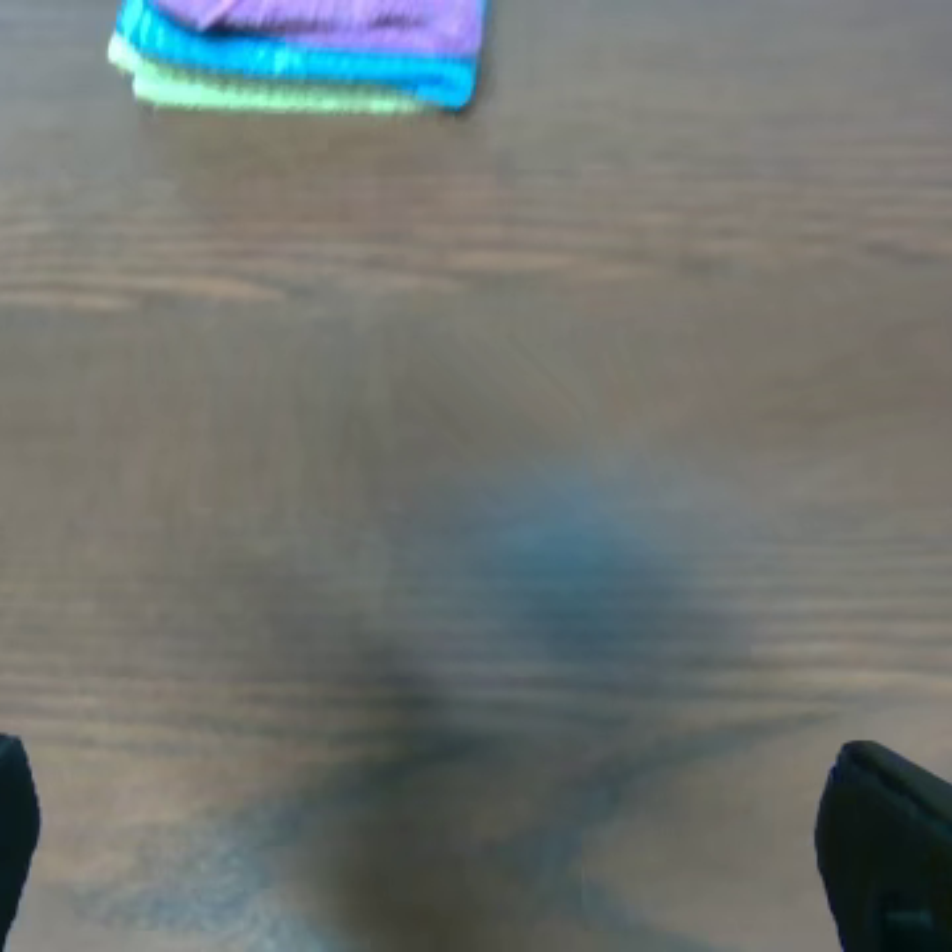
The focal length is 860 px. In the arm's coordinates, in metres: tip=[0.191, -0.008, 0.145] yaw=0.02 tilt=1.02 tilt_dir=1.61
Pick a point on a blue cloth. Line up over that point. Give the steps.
Blue cloth: at (432, 78)
Where the gripper would land: (426, 920)
Offset right in the picture ~ 0.001 m
Offset up in the picture ~ 0.332 m
Picture right, in the arm's axes = (cos(yaw), sin(yaw)) = (cos(0.02), sin(0.02)) = (1.000, 0.020)
Picture up, in the arm's axes = (-sin(yaw), cos(yaw)) = (-0.020, 1.000)
Move = offset right * picture right + offset up * picture up = 0.001 * (1.000, 0.020) + 0.332 * (-0.020, 1.000) = (-0.006, 0.332) m
New position = tip + move = (0.191, -0.008) + (-0.006, 0.332) = (0.185, 0.324) m
Length of the move = sqrt((-0.006)**2 + 0.332**2) = 0.332 m
Already lined up (within 0.02 m)? 0.332 >= 0.02, so no
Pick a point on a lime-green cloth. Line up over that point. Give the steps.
Lime-green cloth: at (175, 88)
Where the gripper would land: (426, 920)
Offset right in the picture ~ -0.120 m
Offset up in the picture ~ 0.344 m
Picture right, in the arm's axes = (cos(yaw), sin(yaw)) = (cos(0.02), sin(0.02)) = (1.000, 0.020)
Picture up, in the arm's axes = (-sin(yaw), cos(yaw)) = (-0.020, 1.000)
Move = offset right * picture right + offset up * picture up = -0.120 * (1.000, 0.020) + 0.344 * (-0.020, 1.000) = (-0.127, 0.342) m
New position = tip + move = (0.191, -0.008) + (-0.127, 0.342) = (0.064, 0.334) m
Length of the move = sqrt((-0.127)**2 + 0.342**2) = 0.365 m
Already lined up (within 0.02 m)? 0.365 >= 0.02, so no
